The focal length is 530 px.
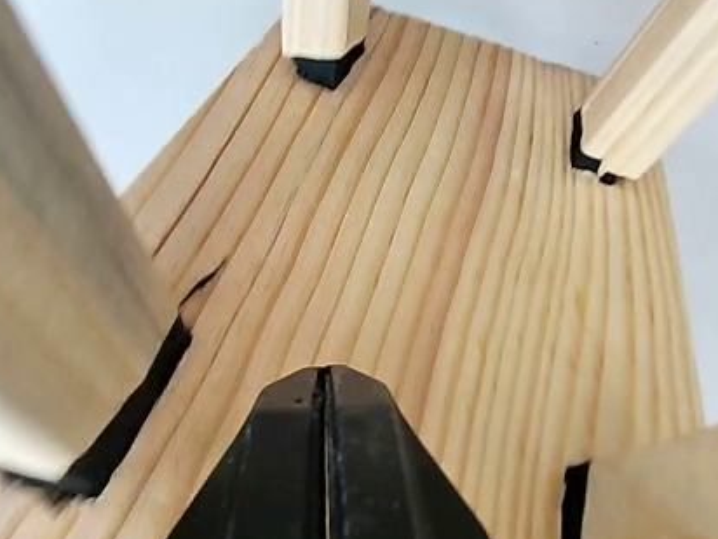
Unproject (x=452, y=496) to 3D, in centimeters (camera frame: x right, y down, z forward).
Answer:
(1.1, 2.8, 6.2)

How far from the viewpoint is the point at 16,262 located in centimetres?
7.5

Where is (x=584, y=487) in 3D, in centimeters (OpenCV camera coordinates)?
(4.8, 4.7, 11.3)

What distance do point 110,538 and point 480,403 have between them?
82mm

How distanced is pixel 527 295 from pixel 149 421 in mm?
102

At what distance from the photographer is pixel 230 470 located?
0.064 m

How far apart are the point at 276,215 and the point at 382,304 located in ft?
0.122

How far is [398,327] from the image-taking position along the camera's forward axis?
0.128m

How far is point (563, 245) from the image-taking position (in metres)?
0.165

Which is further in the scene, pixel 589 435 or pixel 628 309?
pixel 628 309

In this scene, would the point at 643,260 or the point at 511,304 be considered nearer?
the point at 511,304

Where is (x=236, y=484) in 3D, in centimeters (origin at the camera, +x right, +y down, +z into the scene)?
(-1.5, 2.6, 6.1)

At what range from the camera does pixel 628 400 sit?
0.135m

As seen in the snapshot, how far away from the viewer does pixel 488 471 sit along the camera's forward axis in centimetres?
11.0

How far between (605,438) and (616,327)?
0.036 meters

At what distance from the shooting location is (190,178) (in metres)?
0.141

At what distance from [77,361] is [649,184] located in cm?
20.3

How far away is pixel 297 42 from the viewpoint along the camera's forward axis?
18.7cm

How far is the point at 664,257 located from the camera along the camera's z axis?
0.182 metres

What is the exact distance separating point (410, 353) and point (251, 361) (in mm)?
37

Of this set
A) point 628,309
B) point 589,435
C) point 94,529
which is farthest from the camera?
point 628,309

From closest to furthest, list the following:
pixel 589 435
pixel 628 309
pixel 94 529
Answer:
pixel 94 529 → pixel 589 435 → pixel 628 309

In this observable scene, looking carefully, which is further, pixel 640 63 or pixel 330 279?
pixel 640 63
